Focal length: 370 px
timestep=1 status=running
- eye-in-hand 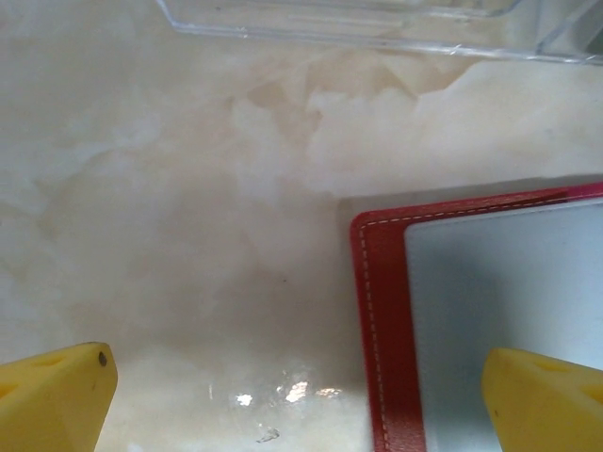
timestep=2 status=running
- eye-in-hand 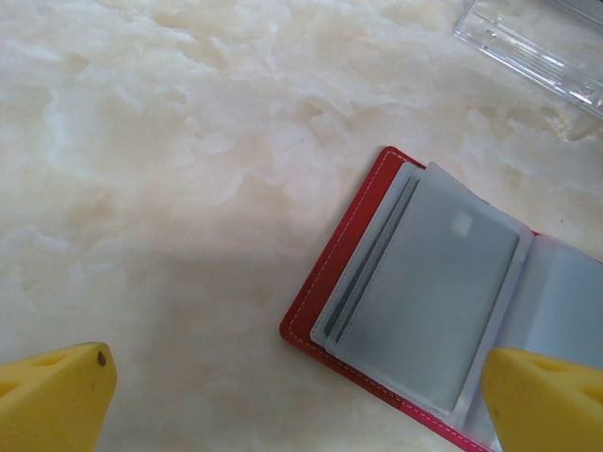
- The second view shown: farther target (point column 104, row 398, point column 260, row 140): Point column 260, row 140.
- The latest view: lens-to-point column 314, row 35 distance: 8.0 inches.
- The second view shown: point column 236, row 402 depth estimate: 5.8 inches.
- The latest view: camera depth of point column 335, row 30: 8.1 inches.
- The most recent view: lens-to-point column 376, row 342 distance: 6.2 inches.
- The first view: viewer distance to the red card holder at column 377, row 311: 4.2 inches.
